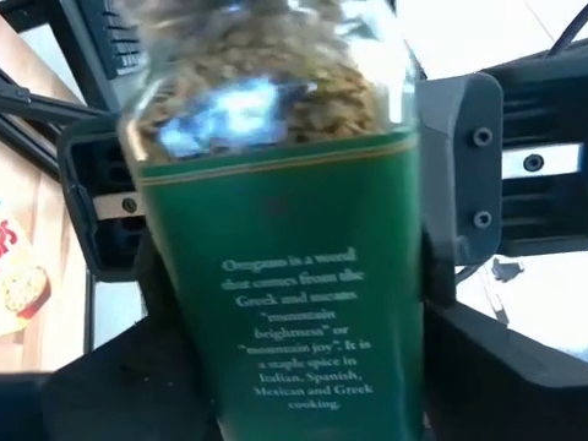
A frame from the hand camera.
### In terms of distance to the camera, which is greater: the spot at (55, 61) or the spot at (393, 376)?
spot at (55, 61)

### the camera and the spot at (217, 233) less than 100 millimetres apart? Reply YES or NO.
YES

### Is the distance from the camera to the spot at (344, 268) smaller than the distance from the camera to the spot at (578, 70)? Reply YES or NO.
YES

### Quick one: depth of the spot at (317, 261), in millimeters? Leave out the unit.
64

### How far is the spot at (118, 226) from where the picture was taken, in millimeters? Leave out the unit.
156

